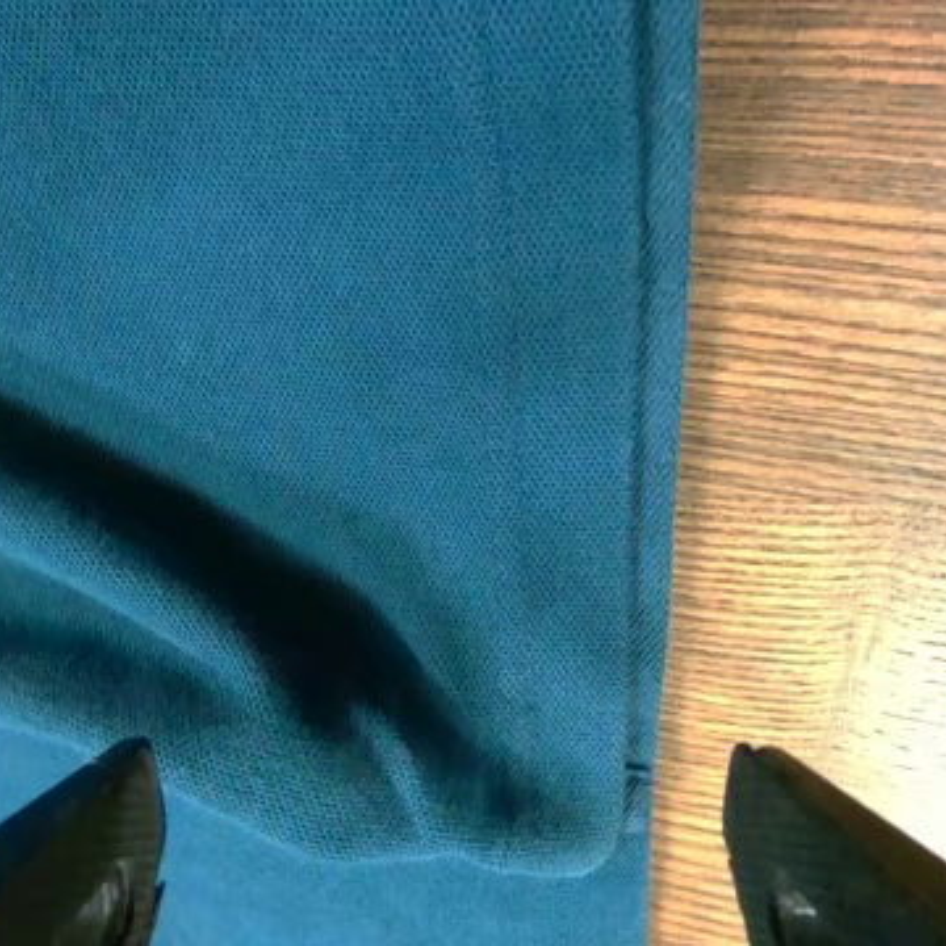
Figure out the distance from the fingertips to the blue cloth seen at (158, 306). Report lengths in cm.
9.2 centimeters

